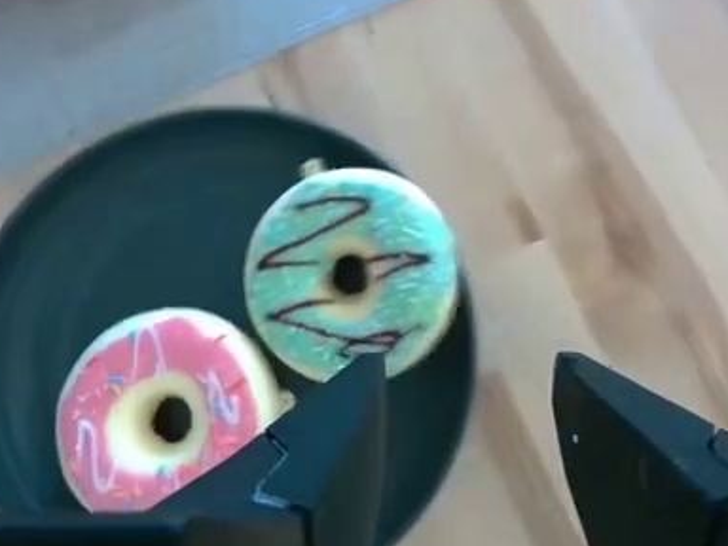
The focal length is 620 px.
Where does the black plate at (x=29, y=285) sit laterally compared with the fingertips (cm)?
left 17 cm
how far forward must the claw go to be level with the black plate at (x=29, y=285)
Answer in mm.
141 mm
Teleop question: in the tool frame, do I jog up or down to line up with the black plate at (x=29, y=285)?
down
